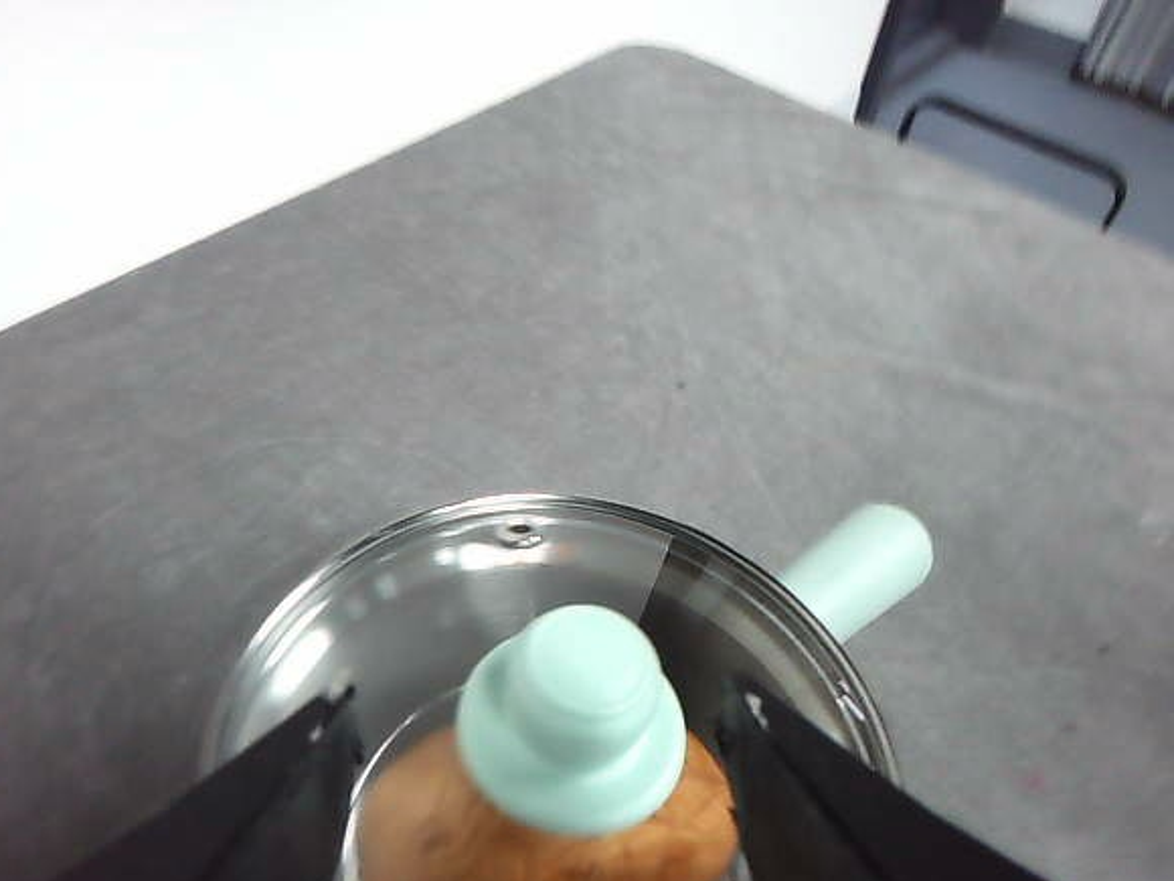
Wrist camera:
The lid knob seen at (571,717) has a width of 45 millimeters.
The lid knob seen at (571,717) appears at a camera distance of 179 millimeters.
